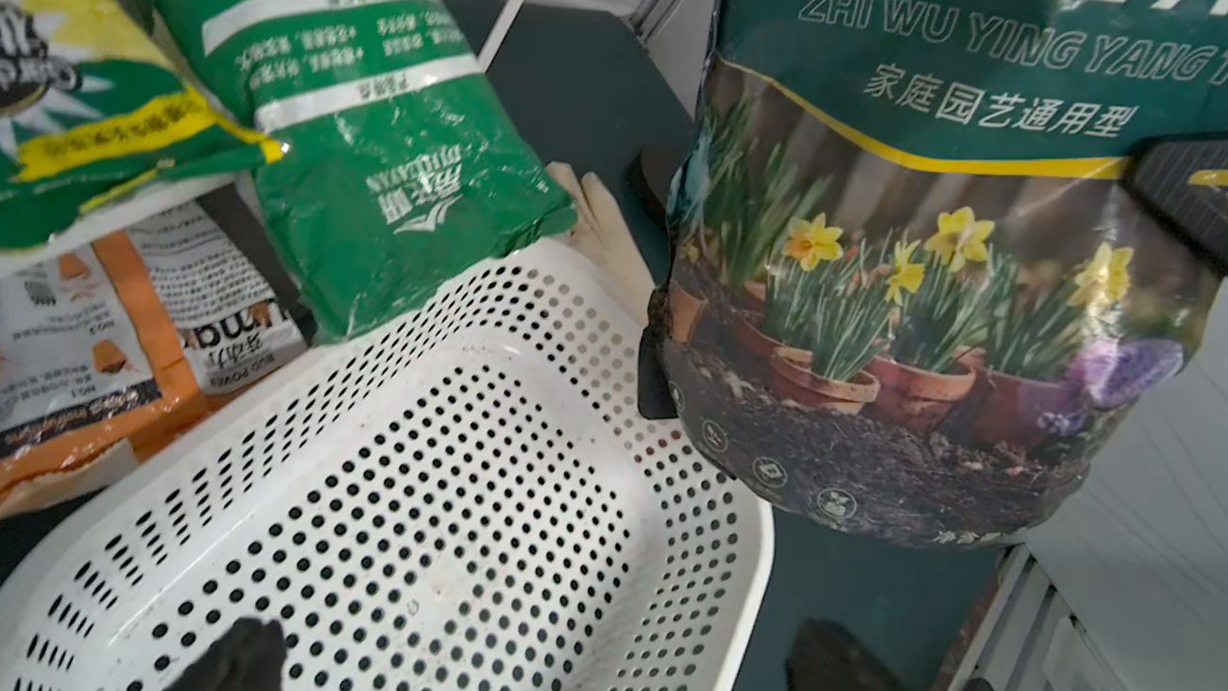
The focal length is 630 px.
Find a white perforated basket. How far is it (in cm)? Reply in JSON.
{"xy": [501, 559], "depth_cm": 36.9}
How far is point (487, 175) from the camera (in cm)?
25.0
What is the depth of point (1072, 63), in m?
0.167
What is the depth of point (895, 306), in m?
0.211
